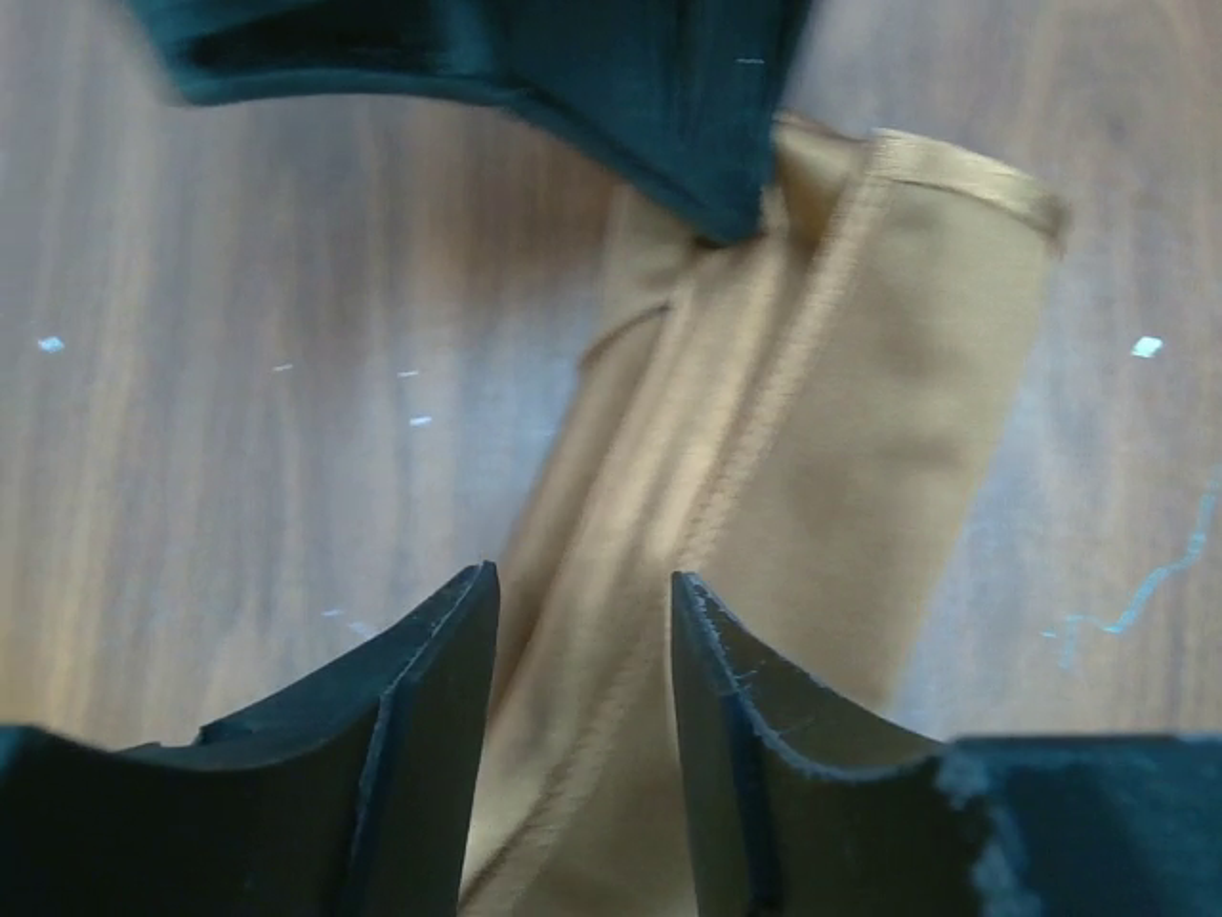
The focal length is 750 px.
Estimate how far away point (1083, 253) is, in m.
0.18
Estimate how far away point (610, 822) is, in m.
0.17
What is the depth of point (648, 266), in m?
0.18
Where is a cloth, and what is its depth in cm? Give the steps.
Position in the image: (783, 428)
Edges: (541, 477), (924, 601)
Span in the image = sqrt((924 - 541)^2 + (601 - 477)^2) = 403 px
Actual span: about 9.3 cm
Distance from the camera = focal length * actual span / span in the image = 750 * 9.3 / 403 = 17.3 cm
